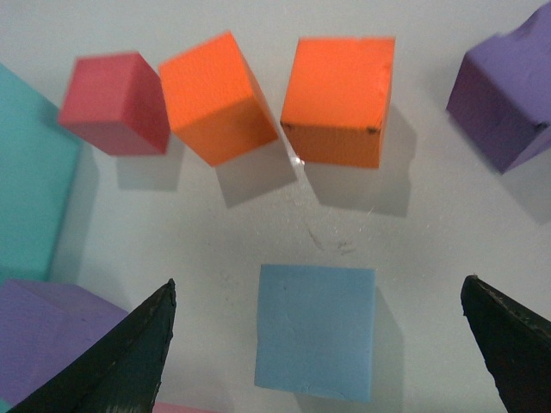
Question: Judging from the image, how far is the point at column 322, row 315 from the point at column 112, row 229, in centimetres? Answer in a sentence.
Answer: The Euclidean distance from the point at column 322, row 315 to the point at column 112, row 229 measures 21.2cm.

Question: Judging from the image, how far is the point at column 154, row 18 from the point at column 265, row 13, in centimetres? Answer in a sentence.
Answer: The Euclidean distance from the point at column 154, row 18 to the point at column 265, row 13 measures 12.1cm.

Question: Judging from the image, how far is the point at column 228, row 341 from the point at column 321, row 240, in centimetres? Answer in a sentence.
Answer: The Euclidean distance from the point at column 228, row 341 to the point at column 321, row 240 measures 9.6cm.

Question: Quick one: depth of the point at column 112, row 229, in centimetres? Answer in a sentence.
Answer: The point at column 112, row 229 appears at a camera distance of 29.4cm.

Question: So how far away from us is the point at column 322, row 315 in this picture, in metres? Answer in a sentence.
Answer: From the viewpoint of this photo, the point at column 322, row 315 is 0.164m away.

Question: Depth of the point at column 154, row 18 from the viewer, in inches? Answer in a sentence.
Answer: The point at column 154, row 18 lies at roughly 13.5in from the camera.

